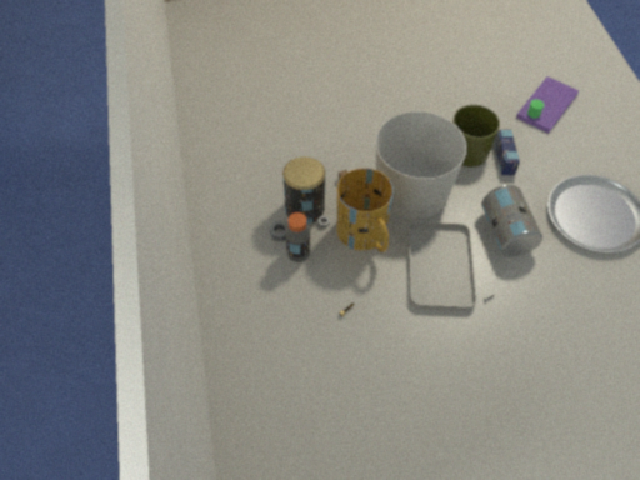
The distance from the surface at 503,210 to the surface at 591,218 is 20 cm.
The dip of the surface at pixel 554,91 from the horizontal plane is 0°.
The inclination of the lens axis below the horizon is 56°.
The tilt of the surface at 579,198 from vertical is 90°.
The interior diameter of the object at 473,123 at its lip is 8 cm.
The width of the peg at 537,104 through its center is 3 cm.
